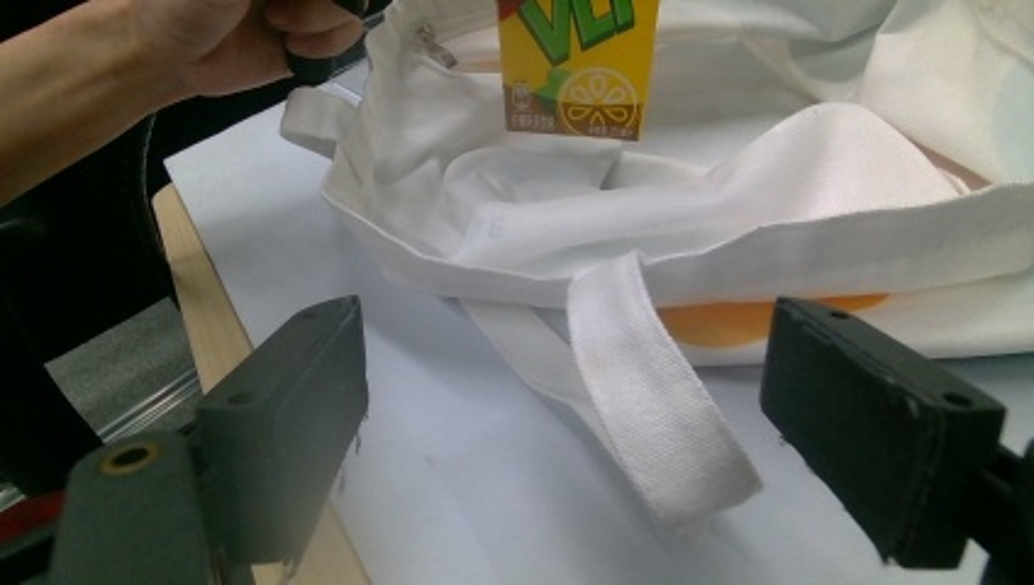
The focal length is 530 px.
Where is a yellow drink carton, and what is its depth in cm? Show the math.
Pixel: (576, 42)
Opposite edges: (503, 70), (649, 70)
Size in the image = 649 - 503 = 146 px
Physical size ~ 6.2 cm
Depth = focal length * physical size / size in the image = 530 * 6.2 / 146 = 22.5 cm
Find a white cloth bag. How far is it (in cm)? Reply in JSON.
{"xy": [823, 179], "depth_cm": 21.1}
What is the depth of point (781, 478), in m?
0.161
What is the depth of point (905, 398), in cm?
6.6
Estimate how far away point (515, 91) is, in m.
0.235
